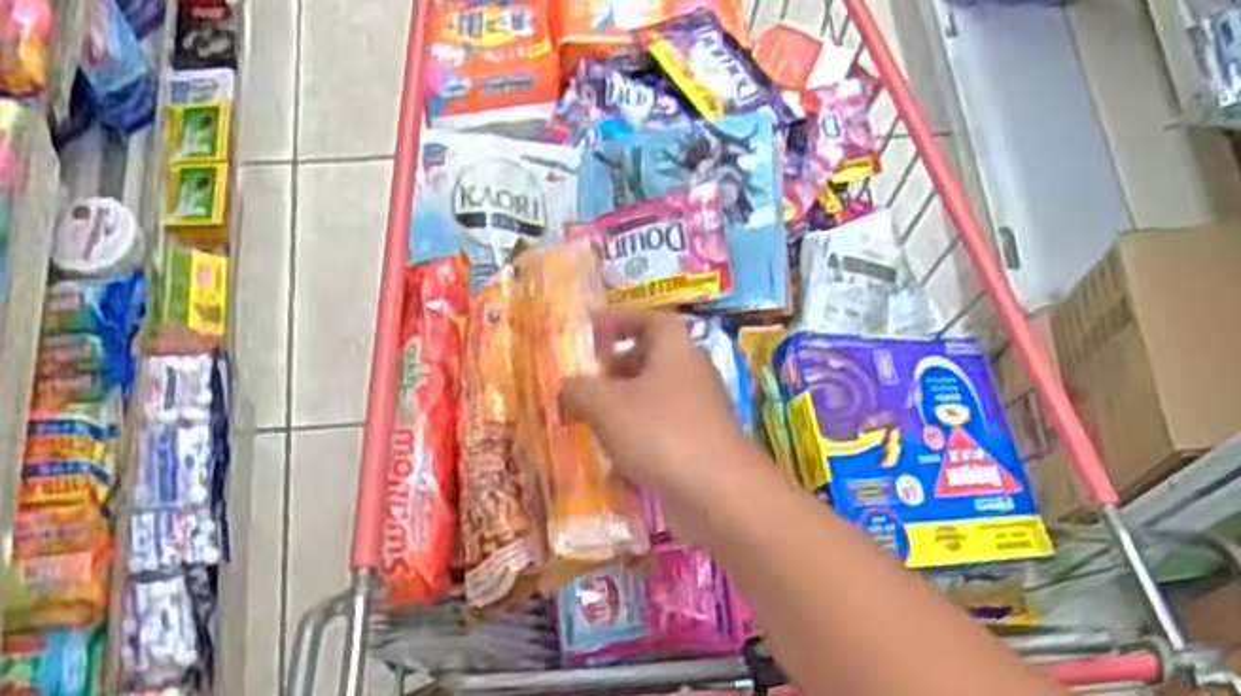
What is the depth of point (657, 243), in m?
0.753
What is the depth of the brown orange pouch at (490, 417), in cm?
63.4
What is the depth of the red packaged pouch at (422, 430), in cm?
64.5
